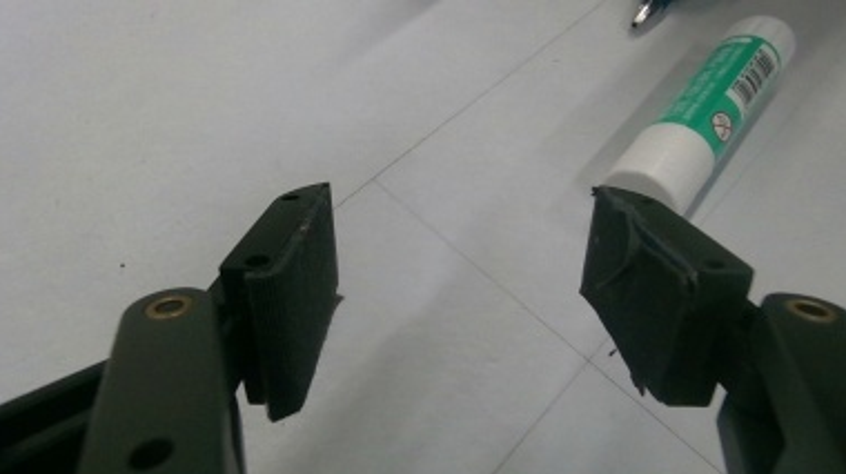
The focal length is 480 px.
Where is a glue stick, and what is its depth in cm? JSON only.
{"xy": [664, 168], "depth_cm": 14.2}
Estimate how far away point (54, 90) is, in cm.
18.4
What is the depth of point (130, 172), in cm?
16.7
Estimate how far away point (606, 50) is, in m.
0.200
